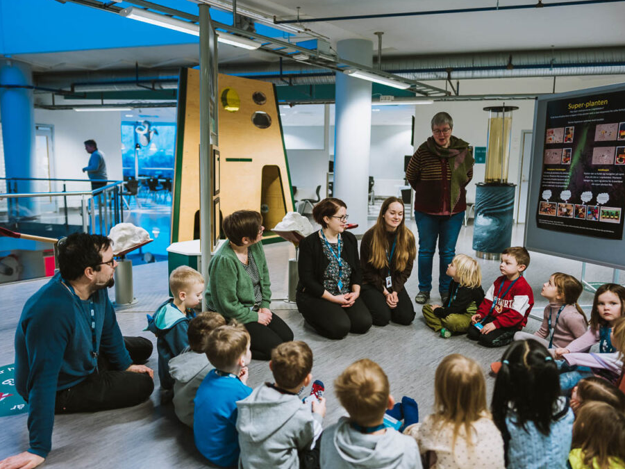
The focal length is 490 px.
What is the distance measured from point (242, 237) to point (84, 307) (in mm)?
1222

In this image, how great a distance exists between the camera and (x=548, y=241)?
4.43 metres

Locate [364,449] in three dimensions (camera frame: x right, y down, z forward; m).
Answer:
(0.18, 0.77, 1.74)

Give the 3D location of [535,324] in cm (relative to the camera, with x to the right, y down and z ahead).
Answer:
(204, 82, 447)

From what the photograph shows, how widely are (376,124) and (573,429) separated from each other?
835 inches

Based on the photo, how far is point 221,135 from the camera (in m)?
7.41

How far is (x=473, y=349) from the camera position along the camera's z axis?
3.93 metres

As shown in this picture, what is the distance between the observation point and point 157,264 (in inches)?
278

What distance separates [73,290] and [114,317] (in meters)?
0.46

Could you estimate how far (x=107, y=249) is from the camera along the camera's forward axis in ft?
8.25

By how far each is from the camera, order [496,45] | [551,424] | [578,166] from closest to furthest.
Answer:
[551,424], [578,166], [496,45]

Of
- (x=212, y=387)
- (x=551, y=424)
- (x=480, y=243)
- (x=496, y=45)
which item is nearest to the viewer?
(x=551, y=424)

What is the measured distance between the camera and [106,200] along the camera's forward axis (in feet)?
24.2

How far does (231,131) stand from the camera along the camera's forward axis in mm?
7556

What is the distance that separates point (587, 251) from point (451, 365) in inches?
113

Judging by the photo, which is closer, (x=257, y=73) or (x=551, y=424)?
(x=551, y=424)

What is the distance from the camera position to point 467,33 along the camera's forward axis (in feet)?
27.8

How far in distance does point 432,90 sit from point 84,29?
7487 millimetres

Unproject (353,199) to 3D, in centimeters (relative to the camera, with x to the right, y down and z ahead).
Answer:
(76, -66, 911)

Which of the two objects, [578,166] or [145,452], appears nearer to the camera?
[145,452]

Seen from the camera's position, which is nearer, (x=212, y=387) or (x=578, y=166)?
(x=212, y=387)

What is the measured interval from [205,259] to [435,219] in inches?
97.7

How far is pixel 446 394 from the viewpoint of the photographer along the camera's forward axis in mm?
1803
